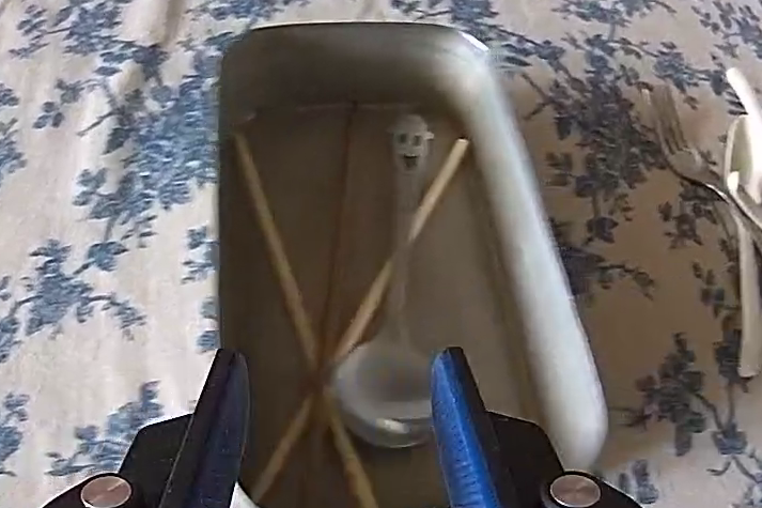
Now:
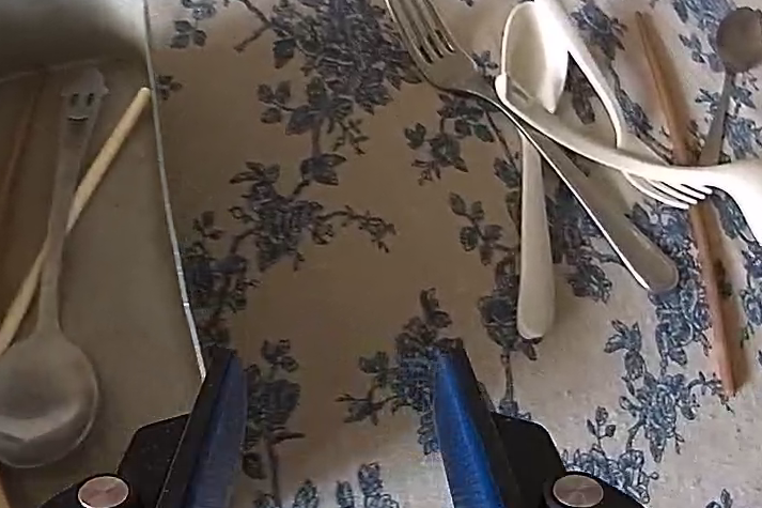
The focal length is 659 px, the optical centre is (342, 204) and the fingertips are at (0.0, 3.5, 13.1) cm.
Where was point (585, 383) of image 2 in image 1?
out of view
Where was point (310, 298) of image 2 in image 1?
[601, 330]
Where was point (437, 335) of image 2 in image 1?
[686, 367]
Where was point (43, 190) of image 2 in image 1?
[378, 214]
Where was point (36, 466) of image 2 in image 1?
[399, 448]
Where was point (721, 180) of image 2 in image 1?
out of view
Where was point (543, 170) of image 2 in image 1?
[754, 251]
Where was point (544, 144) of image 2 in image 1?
[754, 231]
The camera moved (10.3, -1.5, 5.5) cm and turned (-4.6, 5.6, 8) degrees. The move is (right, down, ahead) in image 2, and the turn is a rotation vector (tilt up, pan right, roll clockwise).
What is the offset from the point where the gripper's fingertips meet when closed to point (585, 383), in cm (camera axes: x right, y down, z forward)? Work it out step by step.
Match in image 1: out of view, so can't triangulate
Depth ≈ 22.0 cm
Right of the camera ≈ 8.7 cm
Down from the camera ≈ 6.4 cm
From the fingertips = (right, down, depth) − fingertips = (8.7, 6.4, 22.0) − (0.0, 3.5, 13.1) = (8.7, 2.9, 8.9) cm
Is that point where the fingertips would close? no
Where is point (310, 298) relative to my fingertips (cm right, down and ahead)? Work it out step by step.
Match in image 1: (601, 330)
Lens distortion: too large to triangulate
Depth ≈ 23.0 cm
Right of the camera = (x − centre x) × depth ÷ focal length = (310 − 342) × 23.0 ÷ 659 = -1.1 cm
Down from the camera = (y − centre y) × depth ÷ focal length = (298 − 204) × 23.0 ÷ 659 = 3.3 cm
From the fingertips = (right, down, depth) − fingertips = (-1.1, 3.3, 23.0) − (0.0, 3.5, 13.1) = (-1.1, -0.2, 9.9) cm
Is that point where the fingertips would close? no
